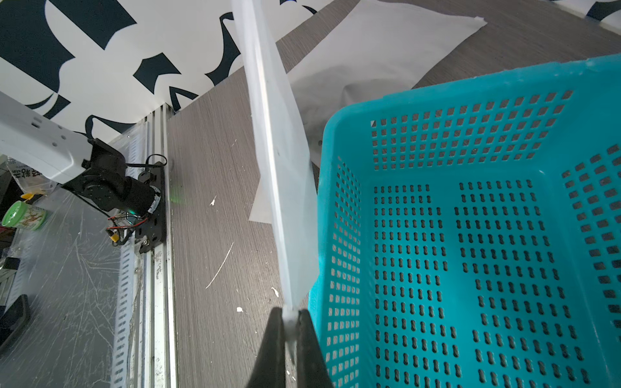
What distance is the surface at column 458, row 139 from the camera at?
~9.4 in
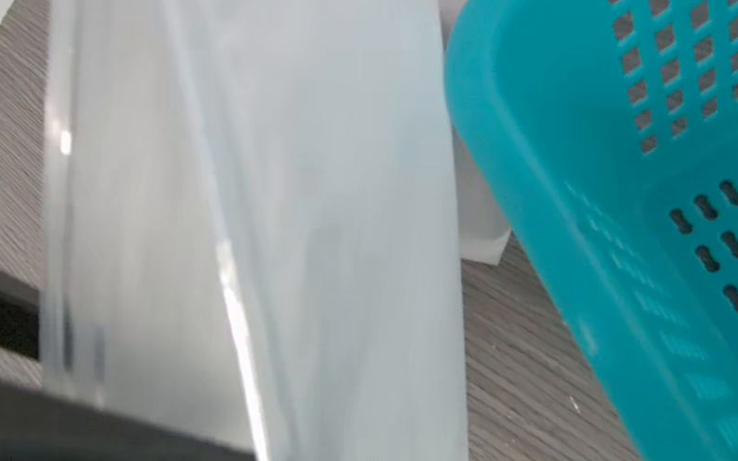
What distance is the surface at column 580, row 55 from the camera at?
~7.0 in
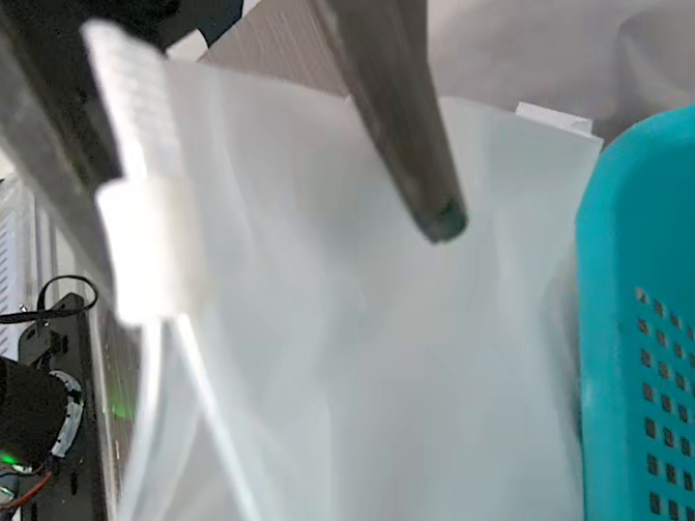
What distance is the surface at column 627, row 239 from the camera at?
~9.1 in
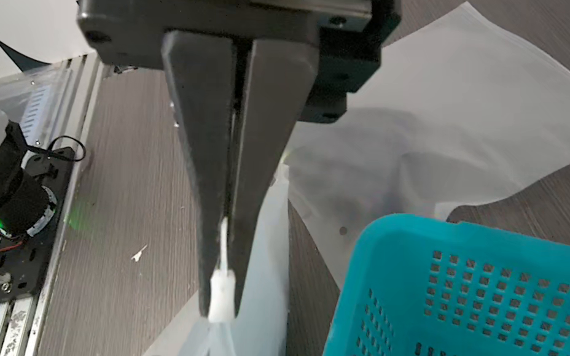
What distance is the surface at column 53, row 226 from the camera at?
~19.3 in
